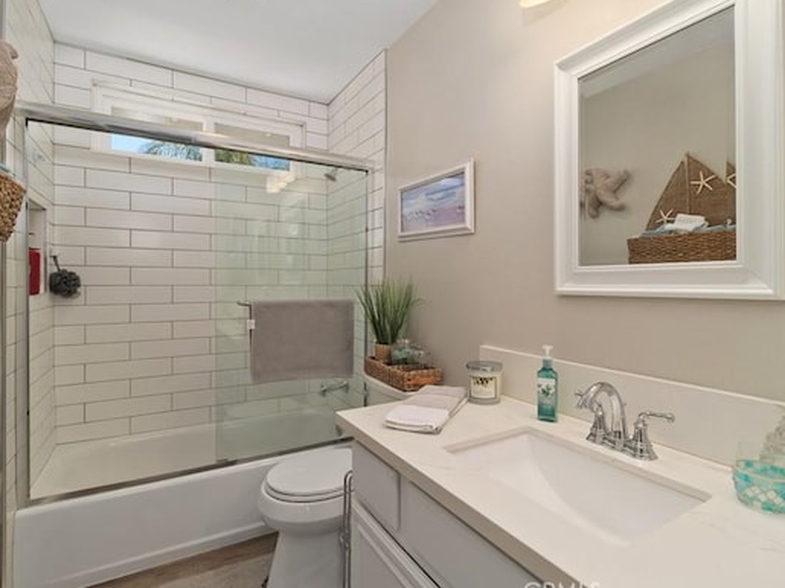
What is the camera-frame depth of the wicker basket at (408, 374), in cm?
162.4
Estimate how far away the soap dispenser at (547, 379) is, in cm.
113.7
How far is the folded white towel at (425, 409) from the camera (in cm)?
114.6
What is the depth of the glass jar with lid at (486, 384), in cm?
129.8
